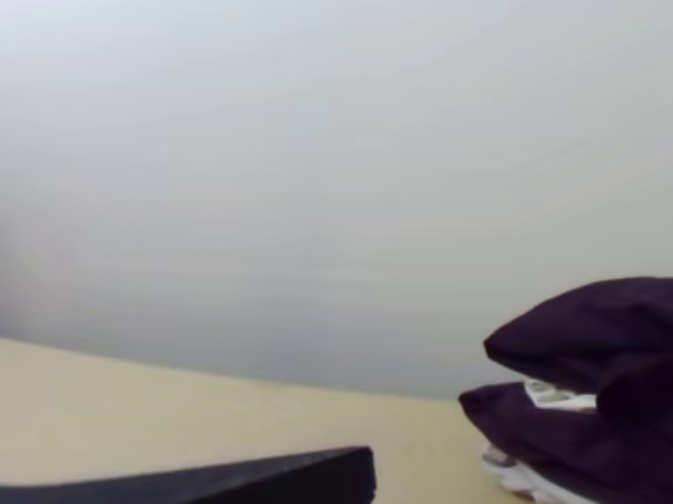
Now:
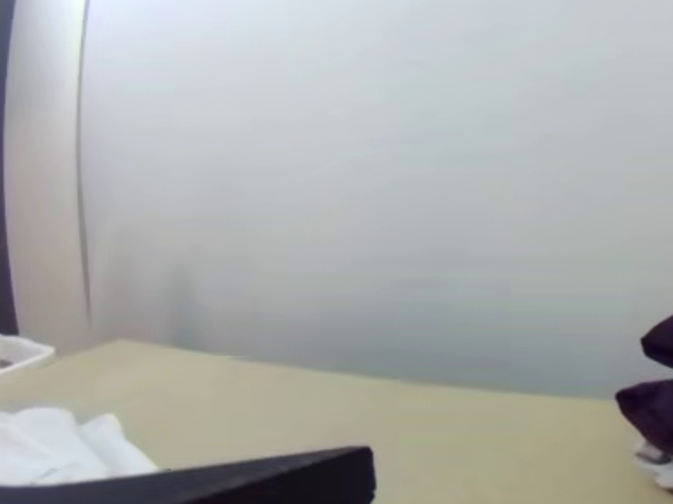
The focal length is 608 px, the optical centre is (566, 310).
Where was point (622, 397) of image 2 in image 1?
[466, 399]
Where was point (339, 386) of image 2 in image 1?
[202, 387]
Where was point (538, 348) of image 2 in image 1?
[399, 348]
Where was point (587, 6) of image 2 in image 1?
[460, 5]
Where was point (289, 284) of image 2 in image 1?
[160, 282]
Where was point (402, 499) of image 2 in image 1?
hidden
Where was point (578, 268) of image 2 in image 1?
[439, 269]
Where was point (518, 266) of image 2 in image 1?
[380, 266]
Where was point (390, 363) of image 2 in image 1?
[256, 363]
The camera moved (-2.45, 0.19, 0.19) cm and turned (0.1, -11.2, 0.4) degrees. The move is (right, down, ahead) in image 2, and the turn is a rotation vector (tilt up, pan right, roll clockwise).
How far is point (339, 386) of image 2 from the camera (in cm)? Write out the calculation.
Same point in image 1: (202, 387)
Lens distortion: too large to triangulate
Estimated depth ~ 61.6 cm
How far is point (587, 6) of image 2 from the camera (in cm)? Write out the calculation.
Same point in image 1: (460, 5)
Lens distortion: too large to triangulate
Estimated depth ~ 62.9 cm
